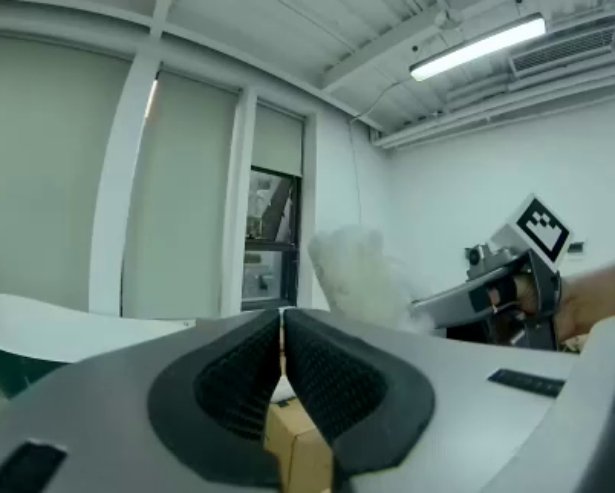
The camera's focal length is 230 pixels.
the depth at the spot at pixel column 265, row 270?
Around 2.402 metres.
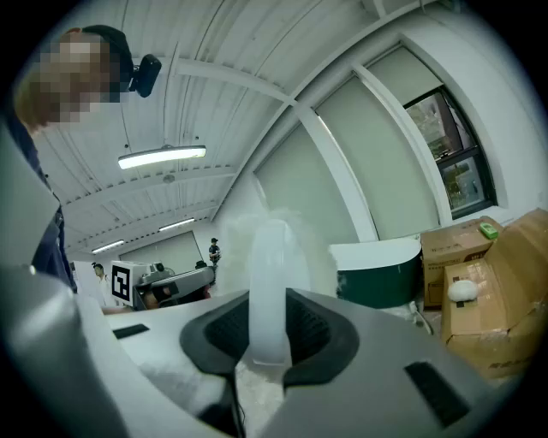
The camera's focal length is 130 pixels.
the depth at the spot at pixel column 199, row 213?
Around 4.081 metres.
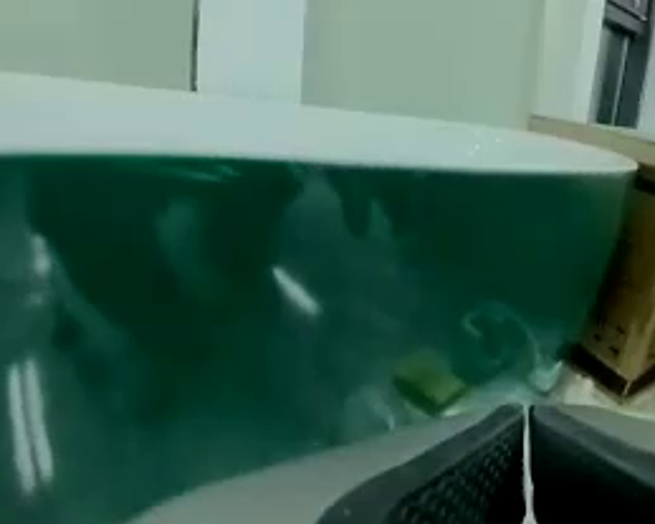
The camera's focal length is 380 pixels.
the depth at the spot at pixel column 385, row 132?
Around 0.775 metres.
